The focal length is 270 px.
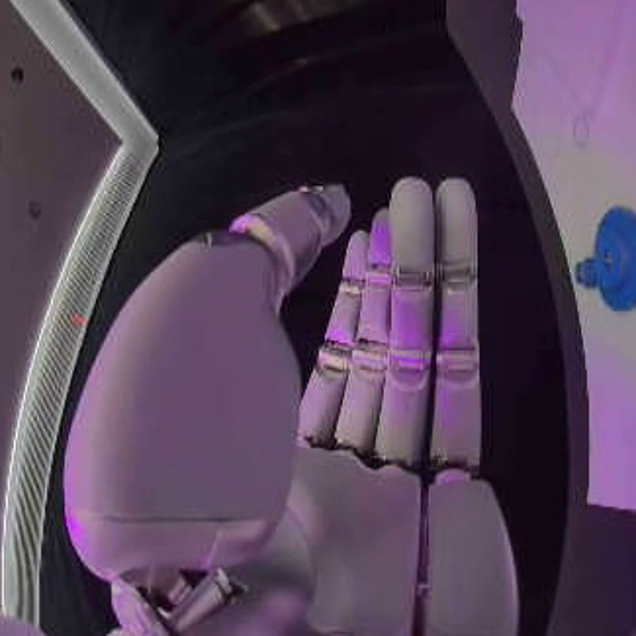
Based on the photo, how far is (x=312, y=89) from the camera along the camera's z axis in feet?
3.134

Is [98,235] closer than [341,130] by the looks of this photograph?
No

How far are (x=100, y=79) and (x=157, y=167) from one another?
62.1 cm

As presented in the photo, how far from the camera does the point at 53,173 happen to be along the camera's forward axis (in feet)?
2.738

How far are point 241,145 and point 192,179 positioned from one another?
0.285m

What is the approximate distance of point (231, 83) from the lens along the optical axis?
1.132m

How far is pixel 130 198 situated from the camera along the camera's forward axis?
4.101ft

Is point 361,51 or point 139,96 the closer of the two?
point 361,51

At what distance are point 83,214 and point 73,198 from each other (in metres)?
0.094

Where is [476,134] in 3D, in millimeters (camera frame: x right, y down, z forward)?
(497, -428, 653)

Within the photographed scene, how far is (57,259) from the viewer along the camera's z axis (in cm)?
92.6

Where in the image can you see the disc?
(619, 259)

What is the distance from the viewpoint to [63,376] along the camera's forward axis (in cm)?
94.5

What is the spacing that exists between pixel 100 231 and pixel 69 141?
472 millimetres

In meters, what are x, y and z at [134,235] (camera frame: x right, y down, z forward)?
(-0.984, -0.348, 1.163)

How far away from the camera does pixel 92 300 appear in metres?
1.089

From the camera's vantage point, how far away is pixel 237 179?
3.163 ft
